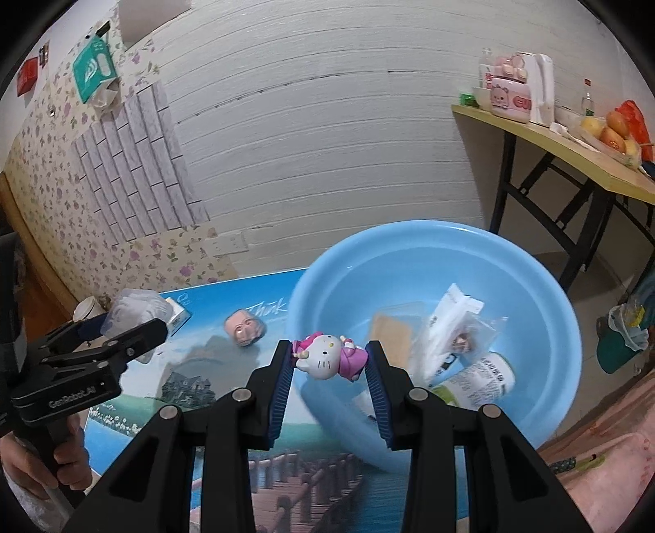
Input: Please compute the straight-line distance between the basin at pixel column 532, row 263 and the surface at column 276, row 198.
Output: 784 mm
Input: How far is the basin at pixel column 532, row 263 from me, looking through this camera?
Output: 192 mm
Input: Give the depth of the small bottle at pixel column 479, row 377 relative to the camera.
Output: 171 mm
Input: Give the depth of the surface at column 188, row 272 relative to the camera.
Output: 1051 mm
Input: Measure the surface at column 177, row 92 to the small bottle at pixel column 479, row 377, straight line.
Output: 981 mm
Input: From the camera, how far is the surface at column 276, row 198?
Output: 819 mm
Input: What's the range from the camera to the surface at column 177, row 92?
Output: 517 mm
